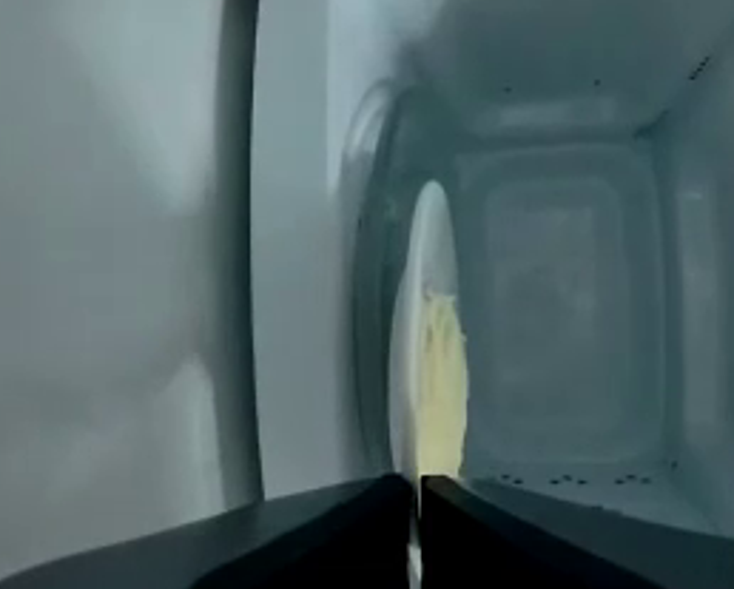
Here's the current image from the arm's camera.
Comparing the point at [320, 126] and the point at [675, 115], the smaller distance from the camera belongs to the point at [320, 126].
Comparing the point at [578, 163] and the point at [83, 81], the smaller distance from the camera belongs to the point at [83, 81].
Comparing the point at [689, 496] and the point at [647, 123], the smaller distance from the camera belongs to the point at [689, 496].
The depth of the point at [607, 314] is 12.8 inches.
